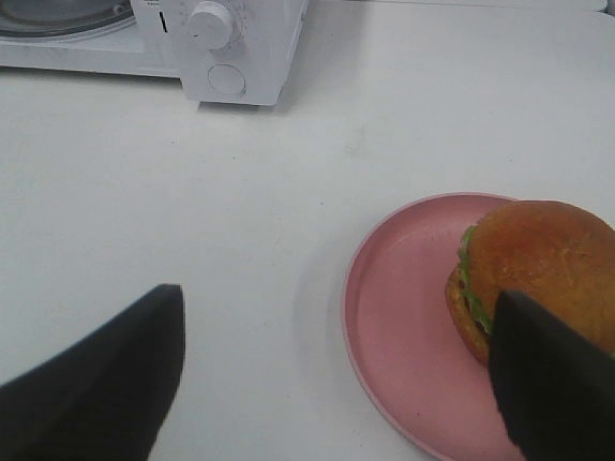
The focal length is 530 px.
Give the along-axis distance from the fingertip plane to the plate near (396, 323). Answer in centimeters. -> Roughly 21.3 centimeters.
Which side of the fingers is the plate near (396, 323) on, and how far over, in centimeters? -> Right 4.2 centimeters.
